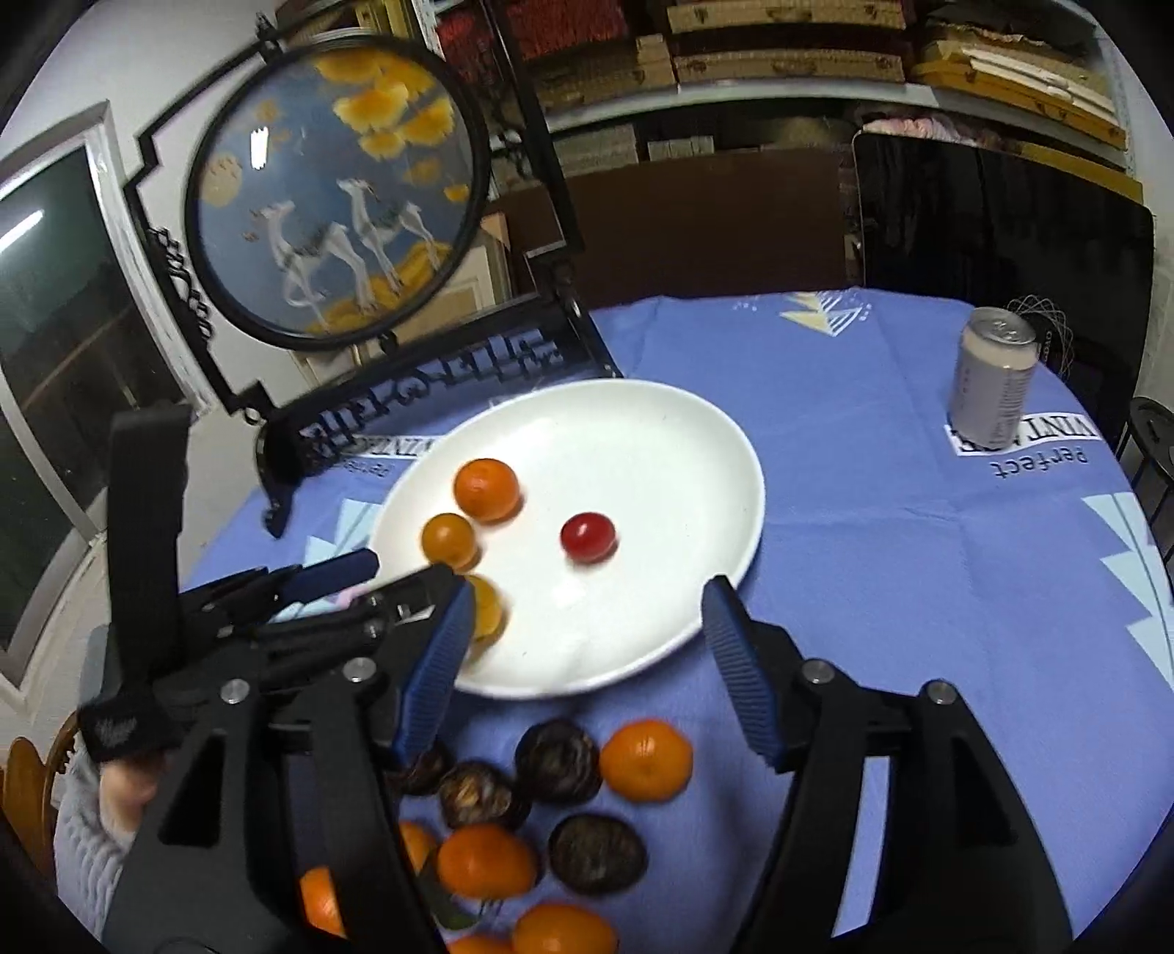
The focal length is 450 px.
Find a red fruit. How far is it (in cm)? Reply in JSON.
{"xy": [588, 534], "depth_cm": 24.7}
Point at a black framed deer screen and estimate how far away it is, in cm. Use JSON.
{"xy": [331, 213], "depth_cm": 30.1}
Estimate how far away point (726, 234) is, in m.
0.895
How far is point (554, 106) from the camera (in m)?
0.806
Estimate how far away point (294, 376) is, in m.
1.207
